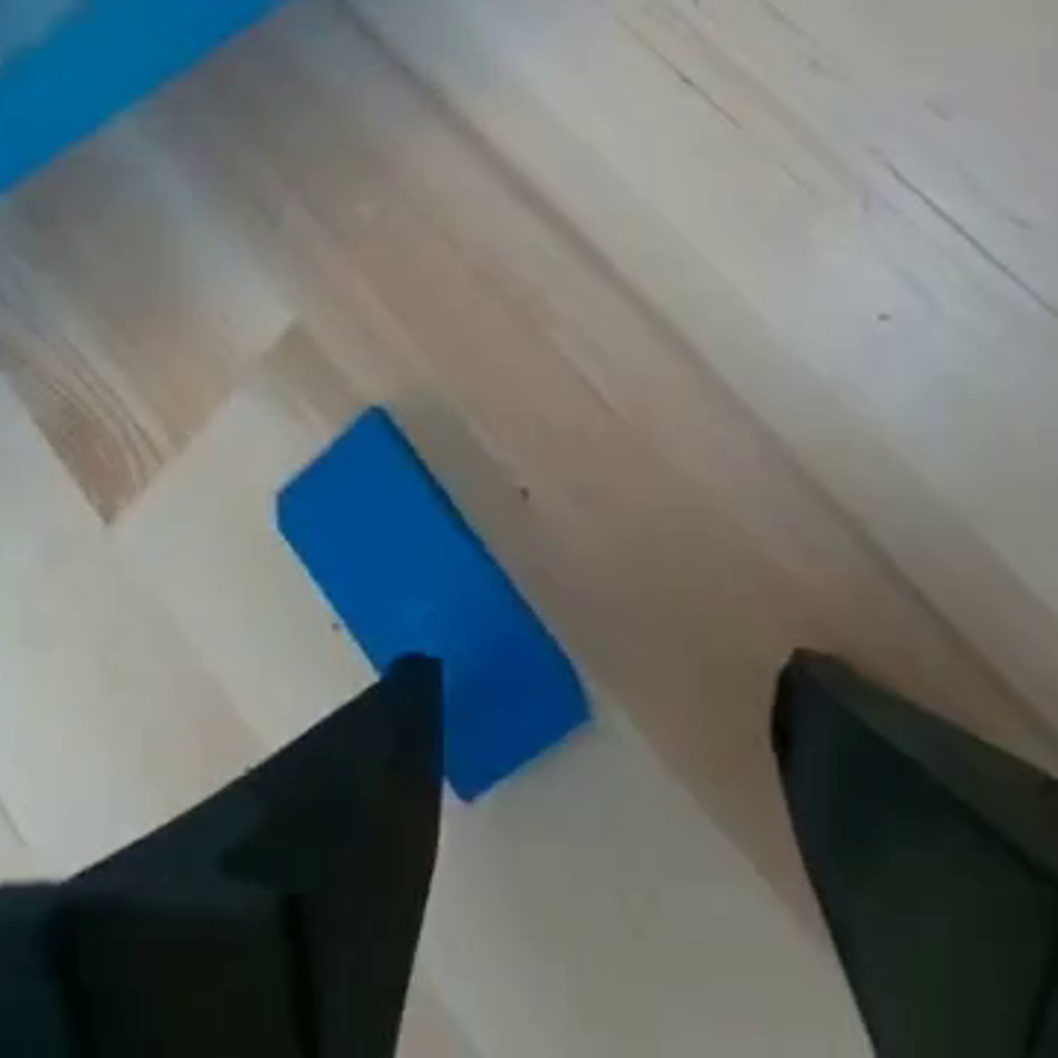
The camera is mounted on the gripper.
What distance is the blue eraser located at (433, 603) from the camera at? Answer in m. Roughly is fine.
0.12 m
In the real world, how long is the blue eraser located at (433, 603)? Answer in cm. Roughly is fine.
5 cm
